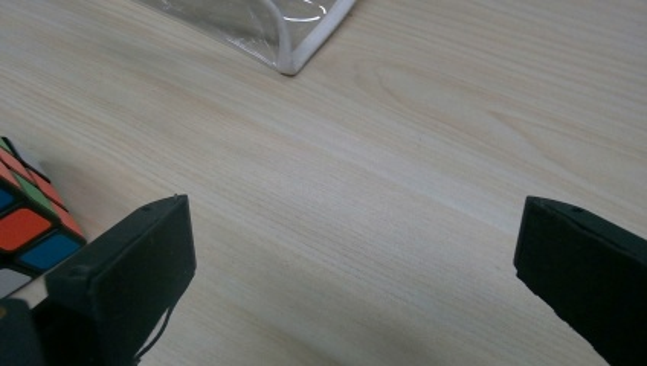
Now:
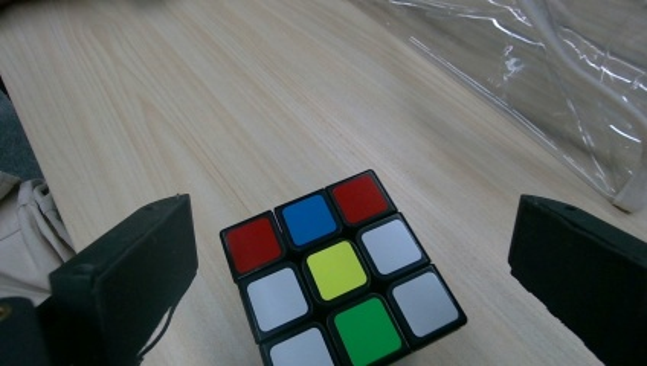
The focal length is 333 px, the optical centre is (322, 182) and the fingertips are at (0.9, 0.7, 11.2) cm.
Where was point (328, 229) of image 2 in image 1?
out of view
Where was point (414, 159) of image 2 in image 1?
[97, 85]
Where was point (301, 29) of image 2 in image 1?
out of view
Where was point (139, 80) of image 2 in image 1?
out of view
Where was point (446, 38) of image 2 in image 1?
out of view
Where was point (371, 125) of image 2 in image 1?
[50, 65]
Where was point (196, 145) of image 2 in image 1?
out of view
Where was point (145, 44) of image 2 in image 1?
out of view
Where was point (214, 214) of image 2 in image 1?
out of view
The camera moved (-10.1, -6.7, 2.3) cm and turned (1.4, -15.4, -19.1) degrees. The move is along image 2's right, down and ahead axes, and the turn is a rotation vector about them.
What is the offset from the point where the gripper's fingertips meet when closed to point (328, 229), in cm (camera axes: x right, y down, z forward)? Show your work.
In image 1: out of view, so can't triangulate
Depth ≈ 10.5 cm
Right of the camera = (x − centre x) × depth / focal length = (328 − 322) × 10.5 / 333 = 0.2 cm
Down from the camera = (y − centre y) × depth / focal length = (229 − 182) × 10.5 / 333 = 1.5 cm
From the fingertips = (right, down, depth) − fingertips = (0.2, 1.5, 10.5) − (0.9, 0.7, 11.2) = (-0.7, 0.8, -0.7) cm
Between the fingers? yes
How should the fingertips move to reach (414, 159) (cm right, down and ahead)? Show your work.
In image 1: (97, 85)
Lens distortion: small
Corrected for the turn = (97, 85) rotated by (-1.4, 15.4, 19.1) degrees = (245, 58)
Shift in x = 245 − 414 = -169 px
Pixels from centre = 245 − 322 = -77 px
Depth = (focal length × move right − pixels from centre × move ahead) / shift = (333 × (-10.1) − (-77) × 2.3) / (-169) = (-3363.3 − (-177.1)) / (-169) = -3186.2 / (-169) = 18.9 cm
Right of the camera = (x − centre x) × depth / focal length = (414 − 322) × 18.9 / 333 = 5.2 cm
Down from the camera = (y − centre y) × depth / focal length = (159 − 182) × 18.9 / 333 = -1.3 cm
From the fingertips = (right, down, depth) − fingertips = (5.2, -1.3, 18.9) − (0.9, 0.7, 11.2) = (4.3, -2.0, 7.7) cm
Between the fingers? no
